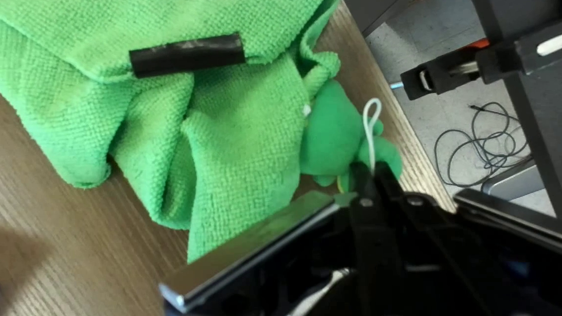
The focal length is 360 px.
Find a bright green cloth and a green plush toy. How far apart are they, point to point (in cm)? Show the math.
Bright green cloth: pixel (197, 131), depth ≈ 18.0 cm
Green plush toy: pixel (333, 139), depth ≈ 17.9 cm
Gap across the image ≈ 6.8 cm
Depth gap = 18.0 − 17.9 = 0.1 cm
Distance = √(gap across the image² + depth gap²) = √(6.8² + 0.1²) = 6.8 cm
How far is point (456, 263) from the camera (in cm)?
8.5
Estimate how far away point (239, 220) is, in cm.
17.6
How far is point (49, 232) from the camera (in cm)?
20.6
